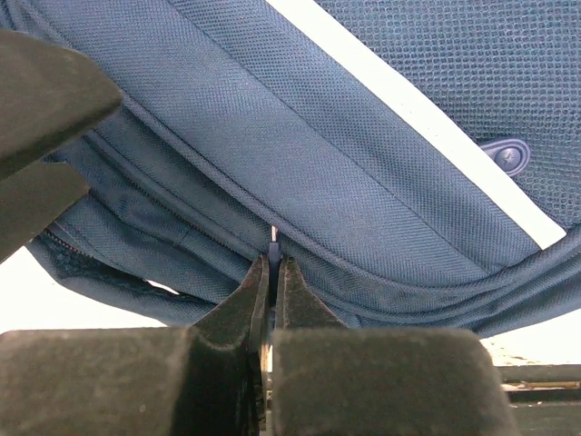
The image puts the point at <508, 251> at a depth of 12.2 cm.
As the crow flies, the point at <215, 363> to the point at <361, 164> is 8.3 cm.
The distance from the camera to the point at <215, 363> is 4.9 cm.
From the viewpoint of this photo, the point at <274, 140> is 11.5 cm away.
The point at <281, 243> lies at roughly 13.4 cm from the camera.
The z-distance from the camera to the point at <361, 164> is 11.6 cm.
